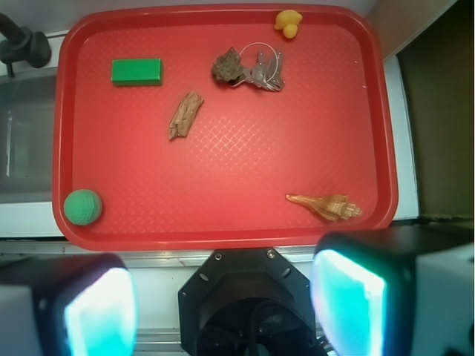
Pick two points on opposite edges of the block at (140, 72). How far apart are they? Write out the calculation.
Actual size: about 6.7 cm
Edge pixels: (111, 72), (162, 72)
Apparent size = 162 - 111 = 51 px
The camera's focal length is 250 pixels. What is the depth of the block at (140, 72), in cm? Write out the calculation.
Distance from the camera = focal length * actual size / apparent size = 250 * 6.7 / 51 = 32.8 cm
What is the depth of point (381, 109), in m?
0.31
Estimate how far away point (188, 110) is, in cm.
30.6
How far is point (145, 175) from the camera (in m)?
0.31
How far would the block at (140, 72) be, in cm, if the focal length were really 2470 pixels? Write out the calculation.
Distance from the camera = focal length * actual size / apparent size = 2470 * 6.7 / 51 = 324.5 cm
